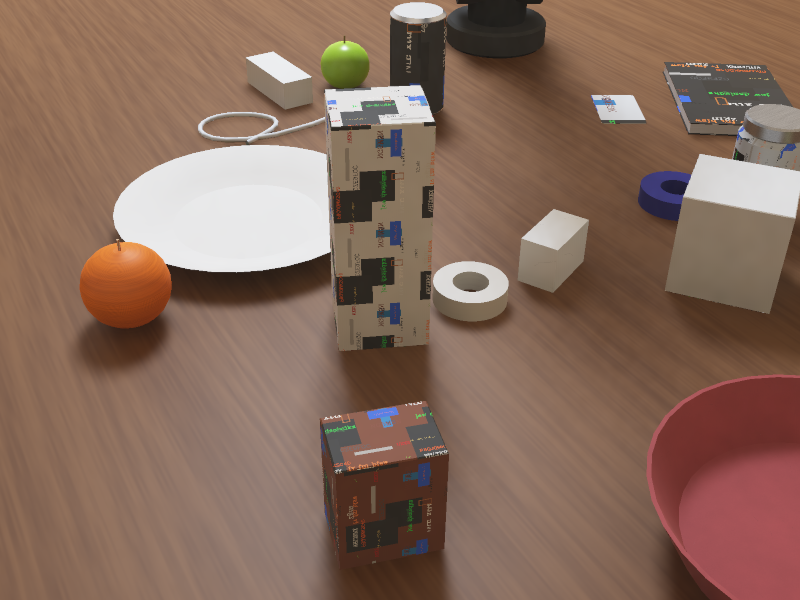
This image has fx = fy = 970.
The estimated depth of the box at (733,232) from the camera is thirty-two inches.
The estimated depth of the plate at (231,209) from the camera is thirty-eight inches.
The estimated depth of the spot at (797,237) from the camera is thirty-seven inches.
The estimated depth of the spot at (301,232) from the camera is thirty-seven inches.
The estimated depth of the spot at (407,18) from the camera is forty-three inches.
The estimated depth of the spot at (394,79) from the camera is forty-five inches.
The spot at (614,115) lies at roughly forty-six inches from the camera.
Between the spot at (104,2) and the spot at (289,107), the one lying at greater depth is the spot at (104,2).
